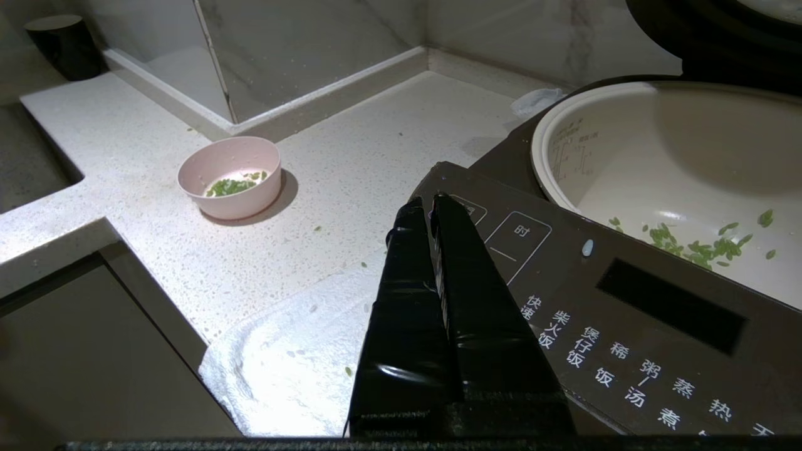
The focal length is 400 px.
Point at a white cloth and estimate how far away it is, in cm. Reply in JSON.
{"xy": [274, 376], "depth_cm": 32.3}
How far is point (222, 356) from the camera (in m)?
0.335
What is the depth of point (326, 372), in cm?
32.4
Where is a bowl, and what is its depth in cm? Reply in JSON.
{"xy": [235, 157], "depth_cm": 51.8}
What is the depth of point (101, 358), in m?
0.580
